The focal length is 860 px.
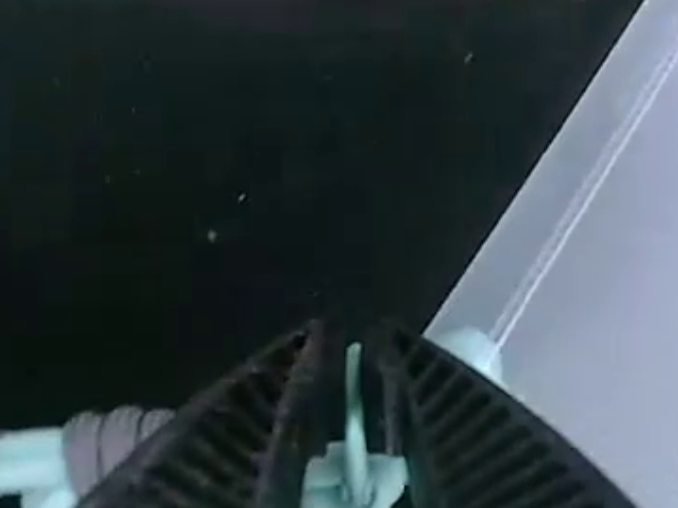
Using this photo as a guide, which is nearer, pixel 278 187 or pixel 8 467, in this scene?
pixel 8 467

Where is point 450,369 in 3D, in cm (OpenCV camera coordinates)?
(1.6, 1.6, 11.9)

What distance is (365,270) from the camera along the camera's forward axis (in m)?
0.20

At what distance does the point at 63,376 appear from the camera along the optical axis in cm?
18.1

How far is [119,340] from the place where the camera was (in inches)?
7.27

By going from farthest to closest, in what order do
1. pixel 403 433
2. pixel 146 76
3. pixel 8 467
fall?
1. pixel 146 76
2. pixel 8 467
3. pixel 403 433

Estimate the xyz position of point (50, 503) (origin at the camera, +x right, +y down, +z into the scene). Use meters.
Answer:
(-0.050, 0.043, 0.157)

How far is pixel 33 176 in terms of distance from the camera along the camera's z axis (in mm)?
187

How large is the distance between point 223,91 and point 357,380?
0.09 metres

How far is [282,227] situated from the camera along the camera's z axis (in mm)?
195

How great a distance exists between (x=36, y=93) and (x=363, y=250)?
78 mm

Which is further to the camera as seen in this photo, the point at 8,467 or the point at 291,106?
the point at 291,106

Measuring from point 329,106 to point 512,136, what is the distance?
0.152 feet

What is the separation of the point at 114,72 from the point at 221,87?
0.02 m

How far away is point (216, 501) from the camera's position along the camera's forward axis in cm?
9.6

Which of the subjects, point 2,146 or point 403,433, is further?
point 2,146

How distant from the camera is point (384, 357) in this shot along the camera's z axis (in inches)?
4.91

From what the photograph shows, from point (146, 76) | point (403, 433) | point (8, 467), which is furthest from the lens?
point (146, 76)

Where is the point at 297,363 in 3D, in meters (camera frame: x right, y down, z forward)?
(-0.006, 0.016, 0.123)

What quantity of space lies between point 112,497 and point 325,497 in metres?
0.04

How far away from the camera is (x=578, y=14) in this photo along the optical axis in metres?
0.22

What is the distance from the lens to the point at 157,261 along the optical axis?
7.42 inches
